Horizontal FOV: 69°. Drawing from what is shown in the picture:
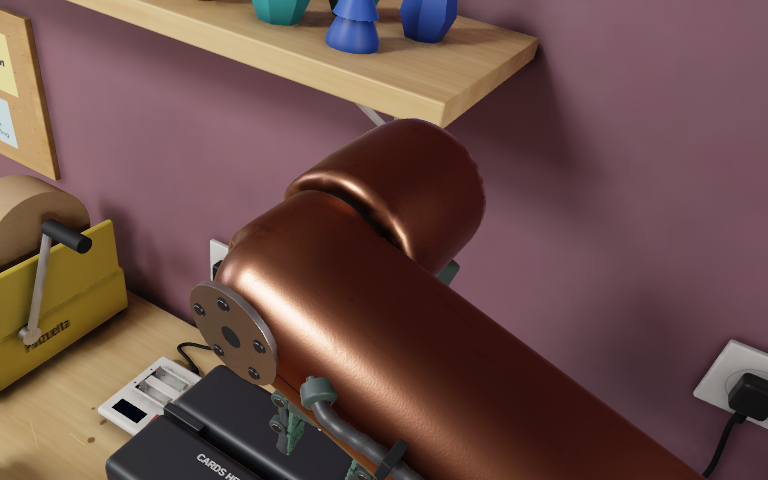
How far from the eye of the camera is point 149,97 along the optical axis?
81.0 centimetres

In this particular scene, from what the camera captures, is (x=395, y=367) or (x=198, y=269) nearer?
(x=395, y=367)

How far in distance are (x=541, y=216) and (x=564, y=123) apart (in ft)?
0.348

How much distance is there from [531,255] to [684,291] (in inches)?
6.21

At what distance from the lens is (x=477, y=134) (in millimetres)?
602

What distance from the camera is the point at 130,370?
2.952 ft

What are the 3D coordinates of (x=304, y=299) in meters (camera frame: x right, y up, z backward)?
(-0.028, -0.021, -0.196)

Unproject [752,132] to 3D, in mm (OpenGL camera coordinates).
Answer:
(318, 93, -485)

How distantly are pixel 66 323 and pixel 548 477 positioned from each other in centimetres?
89.8

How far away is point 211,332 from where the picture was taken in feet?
0.717

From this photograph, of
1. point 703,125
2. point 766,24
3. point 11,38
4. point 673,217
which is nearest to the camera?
point 766,24

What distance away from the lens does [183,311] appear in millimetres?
1020

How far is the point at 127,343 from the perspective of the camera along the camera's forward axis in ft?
3.095

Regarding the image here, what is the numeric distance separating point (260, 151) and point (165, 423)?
365 millimetres

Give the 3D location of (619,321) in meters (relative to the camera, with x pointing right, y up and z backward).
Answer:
(0.262, -0.091, -0.624)

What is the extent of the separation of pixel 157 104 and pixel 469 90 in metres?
0.583

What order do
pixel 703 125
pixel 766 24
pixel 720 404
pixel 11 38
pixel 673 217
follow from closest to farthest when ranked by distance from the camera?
pixel 766 24 < pixel 703 125 < pixel 673 217 < pixel 720 404 < pixel 11 38

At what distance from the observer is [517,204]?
0.618 m

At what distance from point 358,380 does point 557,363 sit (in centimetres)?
55.9

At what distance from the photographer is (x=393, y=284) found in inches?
8.15

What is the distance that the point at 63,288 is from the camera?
849 mm

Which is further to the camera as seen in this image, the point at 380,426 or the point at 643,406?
the point at 643,406

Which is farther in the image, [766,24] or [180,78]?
[180,78]
